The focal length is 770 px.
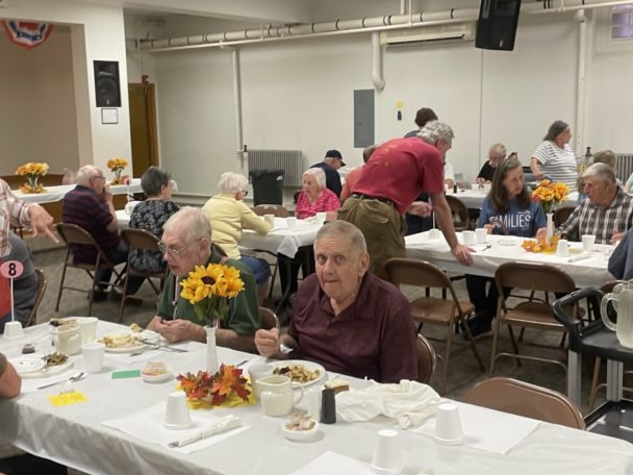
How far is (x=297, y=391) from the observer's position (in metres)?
2.47

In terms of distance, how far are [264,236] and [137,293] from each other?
202cm

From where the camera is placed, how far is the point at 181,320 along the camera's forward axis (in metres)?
3.16

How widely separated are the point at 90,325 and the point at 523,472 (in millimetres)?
1868

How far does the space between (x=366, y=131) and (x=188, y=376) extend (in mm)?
9848

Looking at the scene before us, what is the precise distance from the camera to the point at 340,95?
481 inches

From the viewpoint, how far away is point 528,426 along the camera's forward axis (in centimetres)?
220

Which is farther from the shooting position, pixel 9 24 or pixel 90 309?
pixel 9 24

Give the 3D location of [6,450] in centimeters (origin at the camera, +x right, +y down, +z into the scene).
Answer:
(-160, 110, 400)

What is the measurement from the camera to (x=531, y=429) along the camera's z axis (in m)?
2.18

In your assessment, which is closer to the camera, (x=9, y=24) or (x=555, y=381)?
(x=555, y=381)

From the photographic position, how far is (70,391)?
2.54 m

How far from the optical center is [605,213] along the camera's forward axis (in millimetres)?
5119

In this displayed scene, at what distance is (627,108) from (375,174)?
5960 mm

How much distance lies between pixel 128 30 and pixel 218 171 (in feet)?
9.70

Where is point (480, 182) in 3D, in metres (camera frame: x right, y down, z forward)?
(2.03, -0.68, 9.58)

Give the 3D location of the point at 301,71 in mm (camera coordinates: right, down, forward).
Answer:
(-247, -2708, 12648)

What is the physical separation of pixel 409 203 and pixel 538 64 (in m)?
6.09

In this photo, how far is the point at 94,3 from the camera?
10.4 meters

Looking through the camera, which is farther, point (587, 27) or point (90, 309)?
point (587, 27)

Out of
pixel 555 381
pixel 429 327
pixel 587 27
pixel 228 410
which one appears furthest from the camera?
pixel 587 27

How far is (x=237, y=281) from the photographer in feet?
7.88

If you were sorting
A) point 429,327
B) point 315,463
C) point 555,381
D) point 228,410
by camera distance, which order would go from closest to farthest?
point 315,463 → point 228,410 → point 555,381 → point 429,327
